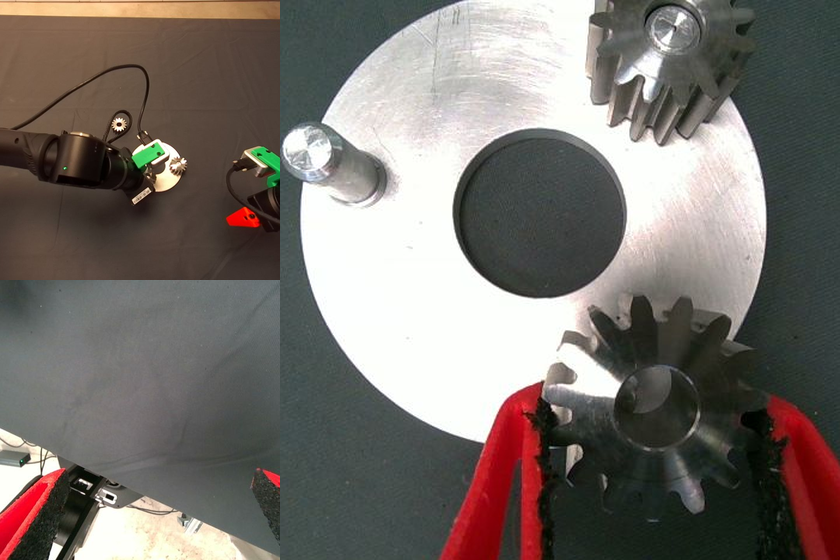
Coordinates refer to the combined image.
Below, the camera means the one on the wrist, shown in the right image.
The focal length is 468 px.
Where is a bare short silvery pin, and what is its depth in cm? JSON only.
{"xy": [326, 161], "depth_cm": 10.7}
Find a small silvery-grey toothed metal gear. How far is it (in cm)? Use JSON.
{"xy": [651, 419], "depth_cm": 8.3}
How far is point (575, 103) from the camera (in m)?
0.135
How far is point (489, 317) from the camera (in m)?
0.134
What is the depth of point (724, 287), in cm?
13.8
